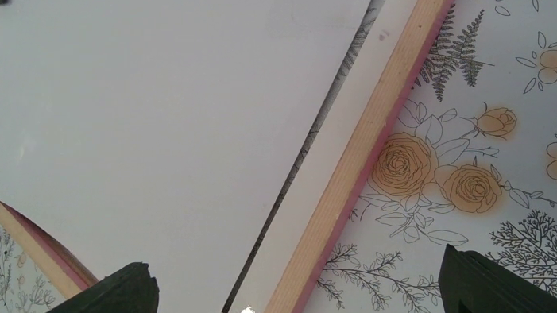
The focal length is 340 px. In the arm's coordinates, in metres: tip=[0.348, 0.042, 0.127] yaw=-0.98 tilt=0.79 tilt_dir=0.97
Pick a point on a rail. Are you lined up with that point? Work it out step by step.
Rail: at (365, 148)
Where the gripper would land if lowered straight down: (370, 268)
Error right in the picture ≈ 0.005 m
Error up in the picture ≈ 0.068 m
Picture right, in the arm's axes = (cos(yaw), sin(yaw)) = (cos(-0.98), sin(-0.98)) = (0.557, -0.830)
Picture up, in the arm's axes = (-sin(yaw), cos(yaw)) = (0.830, 0.557)
Move = error right × picture right + error up × picture up = 0.005 × (0.557, -0.830) + 0.068 × (0.830, 0.557) = (0.059, 0.034) m
Goal = tip + move = (0.348, 0.042) + (0.059, 0.034) = (0.407, 0.076) m
Length of the move = √(0.059² + 0.034²) = 0.068 m
Lined up (within 0.02 m)? 0.068 ≥ 0.02, so no
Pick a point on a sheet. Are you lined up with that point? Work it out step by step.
Sheet: at (151, 101)
Where the gripper would land if lowered straight down: (370, 268)
Error right in the picture ≈ -0.165 m
Error up in the picture ≈ 0.129 m
Picture right, in the arm's axes = (cos(yaw), sin(yaw)) = (cos(-0.98), sin(-0.98)) = (0.557, -0.830)
Picture up, in the arm's axes = (-sin(yaw), cos(yaw)) = (0.830, 0.557)
Move = error right × picture right + error up × picture up = -0.165 × (0.557, -0.830) + 0.129 × (0.830, 0.557) = (0.015, 0.209) m
Goal = tip + move = (0.348, 0.042) + (0.015, 0.209) = (0.363, 0.251) m
Length of the move = √(0.015² + 0.209²) = 0.210 m
Lined up (within 0.02 m)? 0.210 ≥ 0.02, so no
